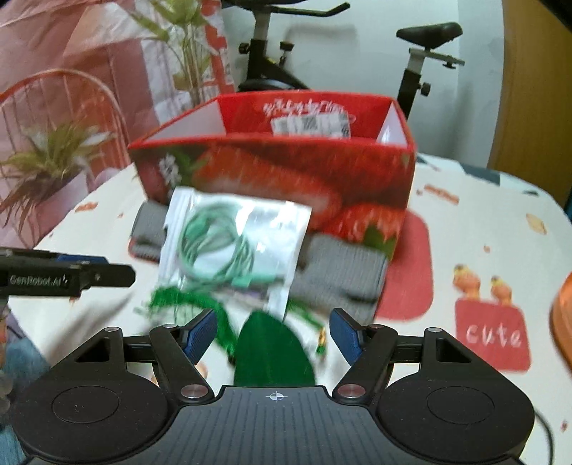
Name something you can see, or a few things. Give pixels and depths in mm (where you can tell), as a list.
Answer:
- orange bowl [563, 322]
- folded grey knitted cloth [343, 272]: 222 mm
- red strawberry-print box [286, 172]: 227 mm
- coiled green cable [229, 243]

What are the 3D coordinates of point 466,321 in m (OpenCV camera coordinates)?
(0.181, 0.067, 0.196)

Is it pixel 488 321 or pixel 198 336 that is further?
pixel 488 321

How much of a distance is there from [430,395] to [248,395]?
0.04 m

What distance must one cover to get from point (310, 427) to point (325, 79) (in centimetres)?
130.6

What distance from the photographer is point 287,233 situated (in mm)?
237

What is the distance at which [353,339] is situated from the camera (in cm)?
9.3

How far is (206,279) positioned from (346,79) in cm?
116.7

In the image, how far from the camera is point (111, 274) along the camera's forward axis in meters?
0.19

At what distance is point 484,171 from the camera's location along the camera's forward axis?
0.40 metres

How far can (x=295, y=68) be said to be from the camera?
1.05 metres

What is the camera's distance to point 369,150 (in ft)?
0.61

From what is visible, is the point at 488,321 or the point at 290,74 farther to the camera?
the point at 290,74

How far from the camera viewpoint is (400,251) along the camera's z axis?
0.27 m

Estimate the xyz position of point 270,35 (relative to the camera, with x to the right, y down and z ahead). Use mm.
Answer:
(-15, -1023, 967)

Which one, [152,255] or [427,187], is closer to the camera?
[152,255]

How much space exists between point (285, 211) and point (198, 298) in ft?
0.38

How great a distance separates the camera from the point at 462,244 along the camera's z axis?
0.874 ft
